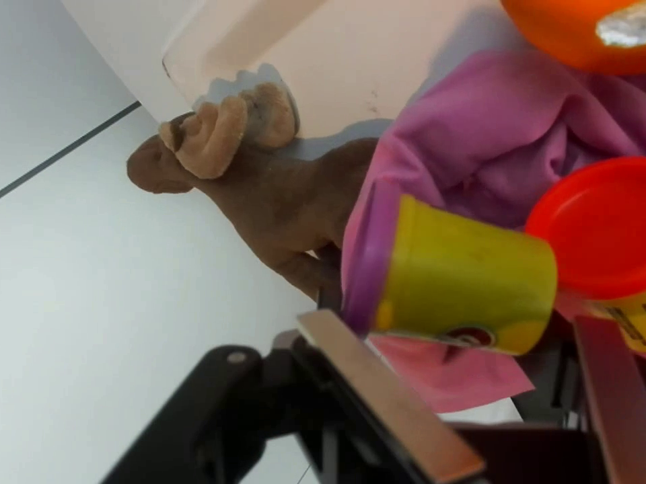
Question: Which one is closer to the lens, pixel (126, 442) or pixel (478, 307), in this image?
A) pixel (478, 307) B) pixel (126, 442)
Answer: A

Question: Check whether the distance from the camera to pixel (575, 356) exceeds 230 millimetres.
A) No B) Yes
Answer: A

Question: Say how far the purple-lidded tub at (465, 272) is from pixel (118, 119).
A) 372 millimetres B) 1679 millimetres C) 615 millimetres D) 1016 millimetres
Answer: D

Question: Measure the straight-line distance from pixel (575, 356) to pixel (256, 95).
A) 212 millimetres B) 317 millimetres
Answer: A

